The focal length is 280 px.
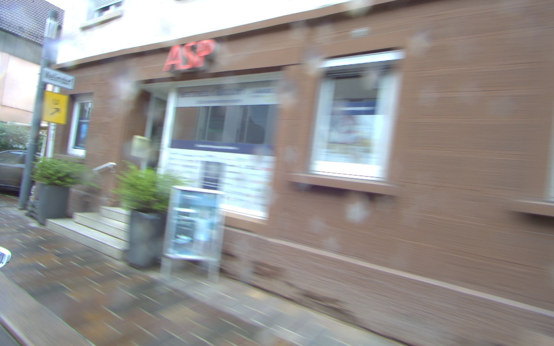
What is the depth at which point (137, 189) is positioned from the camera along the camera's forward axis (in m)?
3.80

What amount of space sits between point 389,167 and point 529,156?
1.15 meters

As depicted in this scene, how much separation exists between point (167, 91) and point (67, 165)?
2.35 m

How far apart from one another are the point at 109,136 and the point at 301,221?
15.0 feet

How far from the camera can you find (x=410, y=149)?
295 centimetres

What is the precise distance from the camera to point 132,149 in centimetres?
576

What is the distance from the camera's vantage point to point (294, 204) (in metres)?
3.61

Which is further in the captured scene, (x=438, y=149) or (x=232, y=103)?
(x=232, y=103)

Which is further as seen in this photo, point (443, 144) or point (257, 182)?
point (257, 182)

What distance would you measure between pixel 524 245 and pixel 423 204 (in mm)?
827

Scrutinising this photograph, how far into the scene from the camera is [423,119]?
2.90 m

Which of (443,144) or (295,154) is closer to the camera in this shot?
(443,144)

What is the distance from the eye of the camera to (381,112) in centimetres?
332

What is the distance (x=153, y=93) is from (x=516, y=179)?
20.2 ft

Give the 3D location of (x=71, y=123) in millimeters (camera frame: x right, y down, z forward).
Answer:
(-4785, -1285, 6608)

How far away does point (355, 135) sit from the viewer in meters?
3.51

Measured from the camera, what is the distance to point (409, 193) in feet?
9.60

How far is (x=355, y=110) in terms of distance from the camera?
3.50 m

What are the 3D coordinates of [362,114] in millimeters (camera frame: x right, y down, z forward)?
(1019, -768, 3448)

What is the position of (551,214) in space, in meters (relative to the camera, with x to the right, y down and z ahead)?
(2.20, 0.27, 2.30)

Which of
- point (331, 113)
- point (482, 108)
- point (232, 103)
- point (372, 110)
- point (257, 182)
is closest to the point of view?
point (482, 108)

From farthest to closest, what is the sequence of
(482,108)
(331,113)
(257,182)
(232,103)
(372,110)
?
(232,103) → (257,182) → (331,113) → (372,110) → (482,108)

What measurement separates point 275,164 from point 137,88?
3781mm
